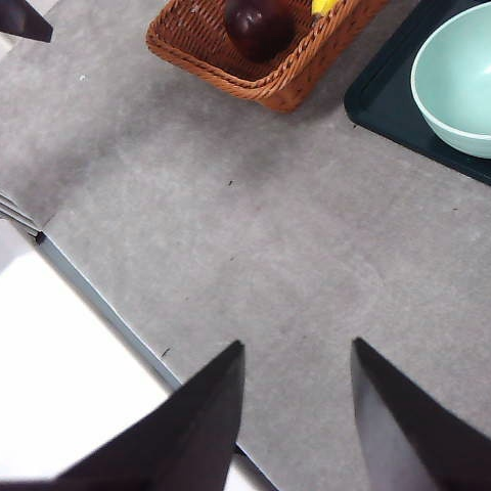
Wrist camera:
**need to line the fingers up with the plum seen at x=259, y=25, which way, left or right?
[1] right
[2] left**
2

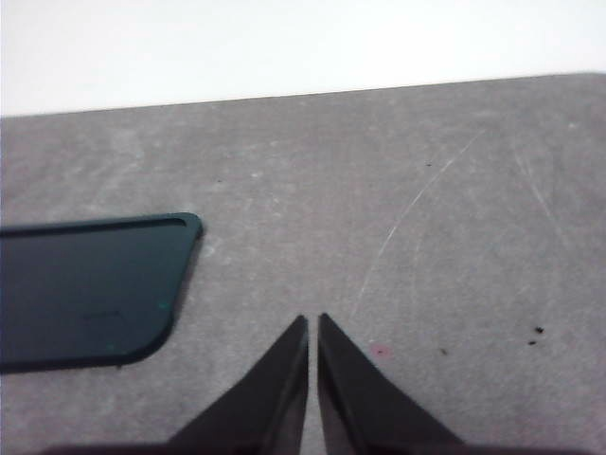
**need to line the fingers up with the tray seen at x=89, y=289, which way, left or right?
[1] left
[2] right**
1

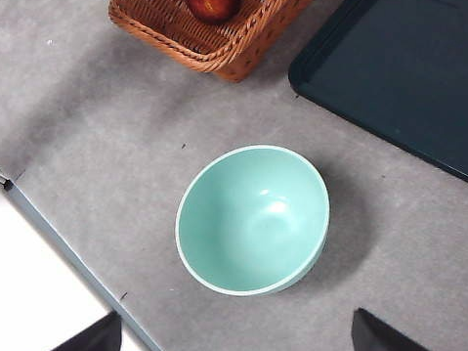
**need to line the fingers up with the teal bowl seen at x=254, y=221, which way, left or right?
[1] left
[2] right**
2

